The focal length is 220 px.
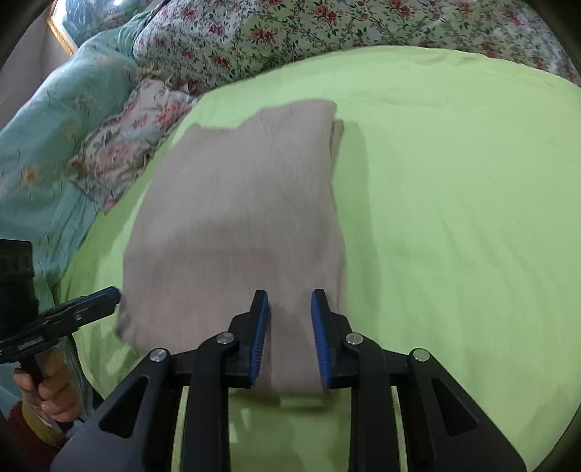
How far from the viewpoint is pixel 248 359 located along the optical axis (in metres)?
0.071

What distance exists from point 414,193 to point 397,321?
0.103 metres

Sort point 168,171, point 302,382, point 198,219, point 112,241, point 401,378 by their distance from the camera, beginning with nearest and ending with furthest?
point 401,378
point 302,382
point 198,219
point 168,171
point 112,241

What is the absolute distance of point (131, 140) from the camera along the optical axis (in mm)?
449

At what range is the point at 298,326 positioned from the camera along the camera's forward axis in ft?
0.392

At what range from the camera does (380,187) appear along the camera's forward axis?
17.8 centimetres

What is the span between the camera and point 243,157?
0.194 m

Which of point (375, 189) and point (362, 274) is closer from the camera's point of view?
point (362, 274)

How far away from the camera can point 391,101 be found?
0.729ft

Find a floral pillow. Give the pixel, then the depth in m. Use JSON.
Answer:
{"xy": [123, 153], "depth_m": 0.449}

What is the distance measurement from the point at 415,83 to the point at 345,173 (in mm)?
198

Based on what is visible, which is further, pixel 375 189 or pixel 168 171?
pixel 168 171

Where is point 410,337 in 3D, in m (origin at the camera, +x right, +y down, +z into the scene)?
(0.074, 0.058, 0.113)

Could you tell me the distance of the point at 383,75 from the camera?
0.815ft

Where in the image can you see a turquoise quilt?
[73,120]

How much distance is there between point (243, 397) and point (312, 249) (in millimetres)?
116

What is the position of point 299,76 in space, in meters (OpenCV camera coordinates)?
(0.020, -0.296, 0.329)

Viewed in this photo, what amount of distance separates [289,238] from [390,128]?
0.173 meters

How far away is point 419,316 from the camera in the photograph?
0.117m
